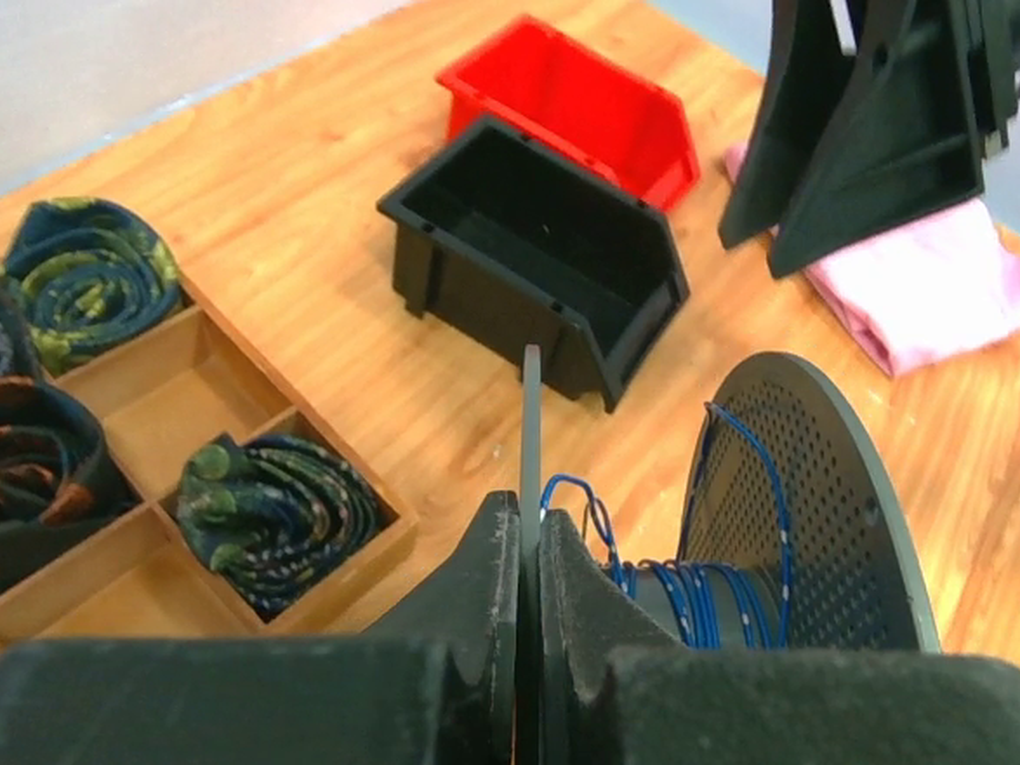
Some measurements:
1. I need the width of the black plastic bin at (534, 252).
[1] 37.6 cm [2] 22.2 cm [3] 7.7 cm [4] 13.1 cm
4
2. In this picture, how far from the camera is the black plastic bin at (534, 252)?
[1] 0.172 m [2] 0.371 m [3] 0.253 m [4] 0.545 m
4
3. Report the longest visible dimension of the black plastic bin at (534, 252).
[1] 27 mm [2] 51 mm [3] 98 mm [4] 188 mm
4
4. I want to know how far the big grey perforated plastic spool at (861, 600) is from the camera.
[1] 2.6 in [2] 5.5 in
2
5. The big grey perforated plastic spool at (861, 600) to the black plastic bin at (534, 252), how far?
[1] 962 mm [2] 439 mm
2
